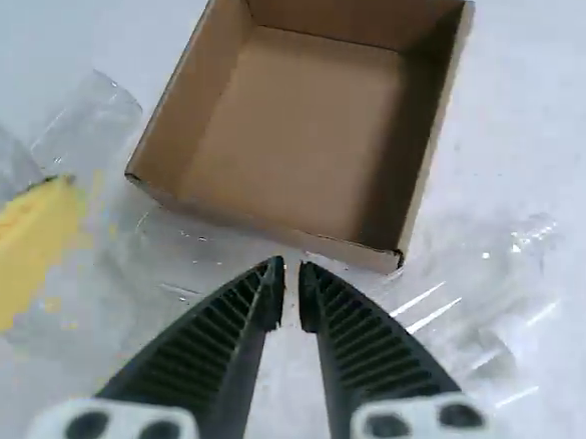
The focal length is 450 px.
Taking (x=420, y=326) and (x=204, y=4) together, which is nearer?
(x=420, y=326)

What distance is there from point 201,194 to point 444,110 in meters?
0.151

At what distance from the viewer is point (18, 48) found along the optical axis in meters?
0.355

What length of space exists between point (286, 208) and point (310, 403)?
0.110 meters

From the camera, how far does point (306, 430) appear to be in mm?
231

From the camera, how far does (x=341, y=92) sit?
0.964 ft

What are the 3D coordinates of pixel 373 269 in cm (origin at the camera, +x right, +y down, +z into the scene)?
(4.3, 2.7, 24.3)

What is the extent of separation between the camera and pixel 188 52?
258 millimetres

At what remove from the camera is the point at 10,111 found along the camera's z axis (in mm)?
334

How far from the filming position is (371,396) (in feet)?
0.272

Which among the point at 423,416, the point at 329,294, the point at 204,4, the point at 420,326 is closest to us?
the point at 423,416

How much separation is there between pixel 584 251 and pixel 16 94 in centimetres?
38.9

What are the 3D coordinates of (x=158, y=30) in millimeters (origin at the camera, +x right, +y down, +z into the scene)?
(-100, -141, 342)

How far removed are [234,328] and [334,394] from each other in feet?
0.092

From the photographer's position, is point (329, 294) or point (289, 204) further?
point (289, 204)

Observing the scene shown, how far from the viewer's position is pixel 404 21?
0.877ft

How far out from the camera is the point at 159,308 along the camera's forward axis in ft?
0.869

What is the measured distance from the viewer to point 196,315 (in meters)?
0.108

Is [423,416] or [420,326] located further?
[420,326]

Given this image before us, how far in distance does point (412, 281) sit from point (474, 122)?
10.8cm

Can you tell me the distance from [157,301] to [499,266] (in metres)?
0.194

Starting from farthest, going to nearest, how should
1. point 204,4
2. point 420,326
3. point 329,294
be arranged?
point 204,4, point 420,326, point 329,294

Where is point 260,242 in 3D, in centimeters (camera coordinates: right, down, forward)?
(-1.9, 1.4, 26.9)
